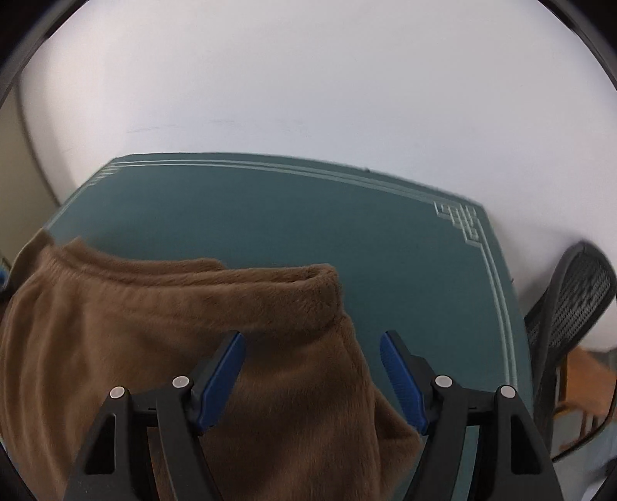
Relative to the camera, is pixel (345,115) nearer than pixel (113,216)?
no
Let me know the depth of pixel (443,344).
approx. 6.8 inches
At what distance from the camera does pixel (424,226) appear?
approx. 10.4 inches
